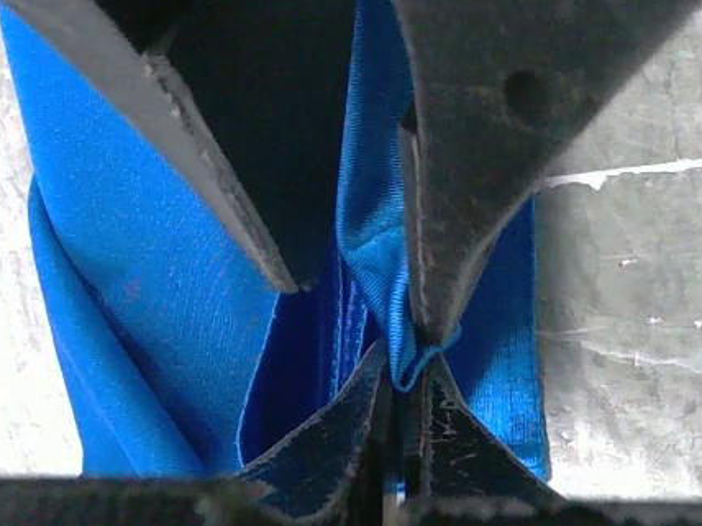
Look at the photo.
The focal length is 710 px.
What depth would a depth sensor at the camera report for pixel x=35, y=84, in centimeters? 20.4
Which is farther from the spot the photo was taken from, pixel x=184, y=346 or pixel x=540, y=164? pixel x=184, y=346
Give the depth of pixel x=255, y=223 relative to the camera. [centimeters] 10.7
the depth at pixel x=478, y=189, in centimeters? 7.4
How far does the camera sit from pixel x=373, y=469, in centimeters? 8.4
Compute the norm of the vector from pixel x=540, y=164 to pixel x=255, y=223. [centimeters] 5.2
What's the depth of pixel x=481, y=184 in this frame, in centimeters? 7.3
